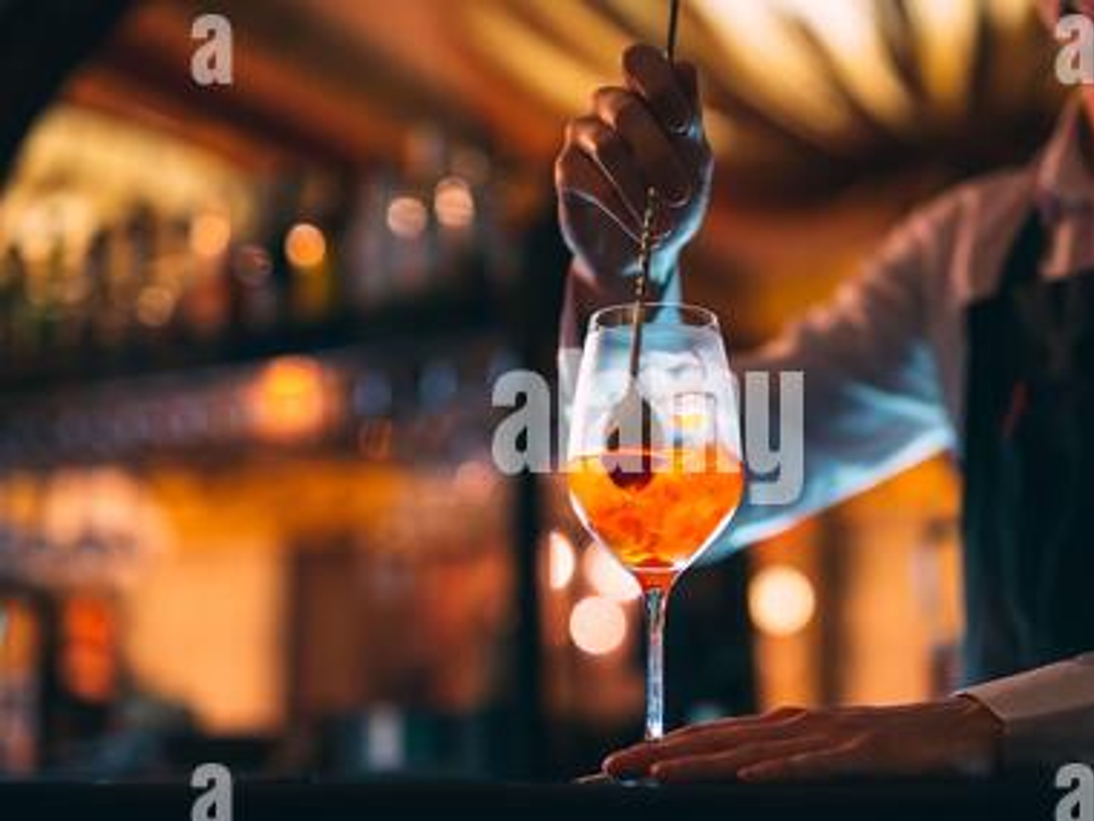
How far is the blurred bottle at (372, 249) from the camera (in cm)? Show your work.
Edges: (371, 174), (369, 309)
True size ≈ 27.0 cm
Size in pixels = √((371 - 369)² + (309 - 174)²) = 135 px
Focal length ≈ 1790 px
Depth = focal length × true size / size in pixels = 1790 × 27.0 / 135 = 358.0 cm
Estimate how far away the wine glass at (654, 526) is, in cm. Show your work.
Edges: (616, 304), (660, 737)
True size ≈ 28.6 cm
Size in pixels = √((660 - 616)² + (737 - 304)²) = 435 px
Depth = focal length × true size / size in pixels = 1790 × 28.6 / 435 = 117.7 cm
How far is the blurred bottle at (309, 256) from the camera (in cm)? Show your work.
Edges: (310, 175), (308, 321)
True size ≈ 30.6 cm
Size in pixels = √((310 - 308)² + (321 - 175)²) = 146 px
Depth = focal length × true size / size in pixels = 1790 × 30.6 / 146 = 375.2 cm
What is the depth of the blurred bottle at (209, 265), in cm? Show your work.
Edges: (208, 209), (204, 335)
True size ≈ 26.4 cm
Size in pixels = √((208 - 204)² + (335 - 209)²) = 126 px
Depth = focal length × true size / size in pixels = 1790 × 26.4 / 126 = 375.0 cm
